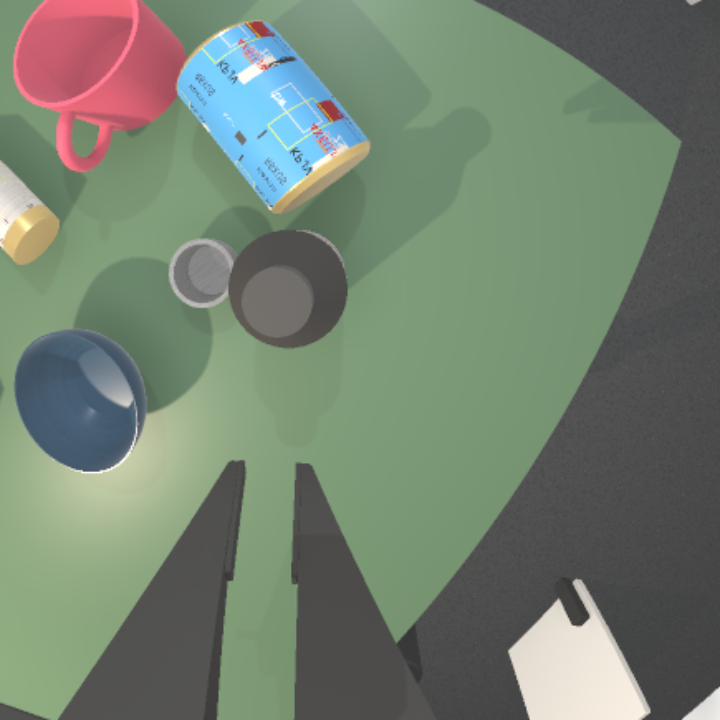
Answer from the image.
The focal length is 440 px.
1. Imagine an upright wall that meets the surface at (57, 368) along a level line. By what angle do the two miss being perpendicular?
~51 degrees
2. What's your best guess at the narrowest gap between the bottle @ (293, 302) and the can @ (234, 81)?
~0.011 metres
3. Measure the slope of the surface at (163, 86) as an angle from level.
~90 degrees
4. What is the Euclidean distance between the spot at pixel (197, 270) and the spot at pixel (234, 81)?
~0.141 metres
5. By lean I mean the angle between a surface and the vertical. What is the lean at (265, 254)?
~34 degrees
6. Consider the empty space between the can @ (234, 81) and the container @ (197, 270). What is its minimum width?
~0.040 metres
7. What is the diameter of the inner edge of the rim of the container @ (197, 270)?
~0.040 metres
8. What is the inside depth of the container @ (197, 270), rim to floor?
~0.027 metres
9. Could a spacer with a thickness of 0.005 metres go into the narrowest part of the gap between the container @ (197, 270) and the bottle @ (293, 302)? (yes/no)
yes
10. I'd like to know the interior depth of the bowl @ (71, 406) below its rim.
~0.052 metres
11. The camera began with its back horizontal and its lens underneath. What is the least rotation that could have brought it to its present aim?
~17 degrees
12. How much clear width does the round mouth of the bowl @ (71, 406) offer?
~0.108 metres
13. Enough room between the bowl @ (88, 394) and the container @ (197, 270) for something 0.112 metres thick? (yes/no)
no
